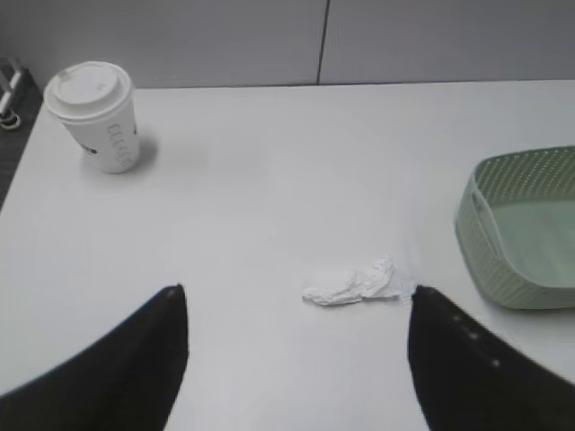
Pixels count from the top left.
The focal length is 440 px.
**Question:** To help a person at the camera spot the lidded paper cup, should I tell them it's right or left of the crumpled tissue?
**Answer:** left

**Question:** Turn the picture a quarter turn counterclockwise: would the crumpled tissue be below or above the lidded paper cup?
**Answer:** above

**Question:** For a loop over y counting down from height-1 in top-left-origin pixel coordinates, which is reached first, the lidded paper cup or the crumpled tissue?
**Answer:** the crumpled tissue

